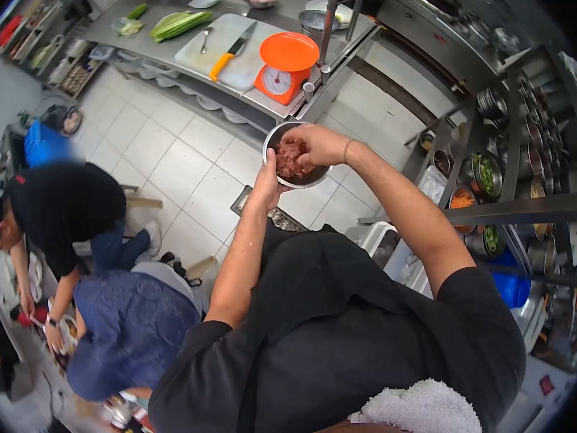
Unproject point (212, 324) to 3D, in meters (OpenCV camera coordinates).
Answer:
(-0.128, 0.186, 0.331)

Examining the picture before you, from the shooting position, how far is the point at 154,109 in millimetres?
1451

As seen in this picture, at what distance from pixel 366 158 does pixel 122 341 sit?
731 millimetres

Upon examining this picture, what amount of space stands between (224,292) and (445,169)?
1.176m

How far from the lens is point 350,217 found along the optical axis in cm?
150.2

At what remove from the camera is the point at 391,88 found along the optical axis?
5.081 ft

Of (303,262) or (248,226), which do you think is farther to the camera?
(248,226)

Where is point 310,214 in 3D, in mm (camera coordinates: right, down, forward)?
(149, -12, 1480)

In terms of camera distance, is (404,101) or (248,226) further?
(404,101)

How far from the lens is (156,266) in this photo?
81.8cm

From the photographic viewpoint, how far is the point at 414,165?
1225mm

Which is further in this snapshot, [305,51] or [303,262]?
[305,51]

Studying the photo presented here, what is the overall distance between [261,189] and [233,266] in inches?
6.90

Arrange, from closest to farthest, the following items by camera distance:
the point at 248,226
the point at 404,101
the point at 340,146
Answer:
the point at 340,146 < the point at 248,226 < the point at 404,101

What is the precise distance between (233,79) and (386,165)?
0.585 meters

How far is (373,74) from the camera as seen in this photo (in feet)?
5.079

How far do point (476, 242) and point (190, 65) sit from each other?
1.314 metres

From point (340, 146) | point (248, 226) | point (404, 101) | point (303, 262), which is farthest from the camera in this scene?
point (404, 101)

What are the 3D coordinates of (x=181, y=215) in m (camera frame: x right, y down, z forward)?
(-0.747, -0.007, 1.433)

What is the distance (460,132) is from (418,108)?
85.4 cm

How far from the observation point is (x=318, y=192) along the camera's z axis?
1.462 meters

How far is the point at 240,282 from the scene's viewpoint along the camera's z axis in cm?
42.3

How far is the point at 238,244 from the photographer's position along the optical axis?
1.490ft
